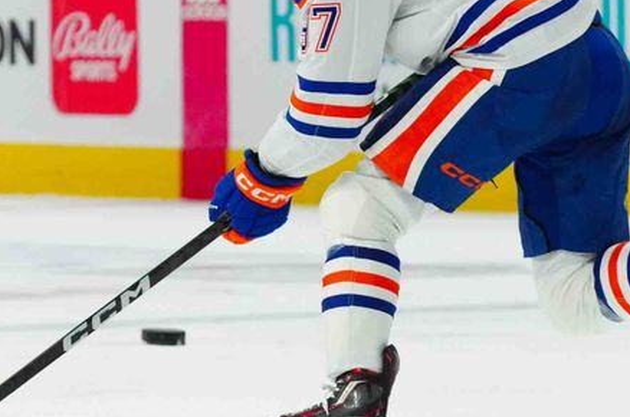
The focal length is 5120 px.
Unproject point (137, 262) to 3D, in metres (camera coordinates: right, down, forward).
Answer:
(-0.47, 0.14, 13.67)

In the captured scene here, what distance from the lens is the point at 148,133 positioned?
16840mm

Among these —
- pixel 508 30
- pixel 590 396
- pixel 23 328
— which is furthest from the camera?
pixel 23 328

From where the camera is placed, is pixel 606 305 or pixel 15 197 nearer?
pixel 606 305

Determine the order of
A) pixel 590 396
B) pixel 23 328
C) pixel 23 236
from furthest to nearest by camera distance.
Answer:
pixel 23 236, pixel 23 328, pixel 590 396

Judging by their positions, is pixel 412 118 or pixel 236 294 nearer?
pixel 412 118

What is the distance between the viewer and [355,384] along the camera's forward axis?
8028 mm

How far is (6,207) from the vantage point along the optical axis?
1629 cm

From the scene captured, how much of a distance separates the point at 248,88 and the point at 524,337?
568 centimetres

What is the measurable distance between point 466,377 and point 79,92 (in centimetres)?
715

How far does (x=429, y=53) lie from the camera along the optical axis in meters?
8.07

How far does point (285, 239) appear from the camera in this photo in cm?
1456

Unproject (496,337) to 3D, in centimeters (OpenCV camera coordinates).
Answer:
(39, 28, 1102)

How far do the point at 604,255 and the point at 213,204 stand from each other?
69cm

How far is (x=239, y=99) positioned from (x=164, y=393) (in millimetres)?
7019

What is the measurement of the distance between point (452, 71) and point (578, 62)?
213 millimetres

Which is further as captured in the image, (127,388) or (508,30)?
(127,388)

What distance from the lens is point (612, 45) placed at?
8351 millimetres

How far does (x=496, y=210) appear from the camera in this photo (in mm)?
15832

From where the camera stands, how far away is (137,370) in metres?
10.2

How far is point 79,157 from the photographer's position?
17.0 metres

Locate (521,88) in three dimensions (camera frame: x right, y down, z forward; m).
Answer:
(0.32, -0.19, 8.02)

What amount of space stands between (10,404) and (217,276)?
367 cm
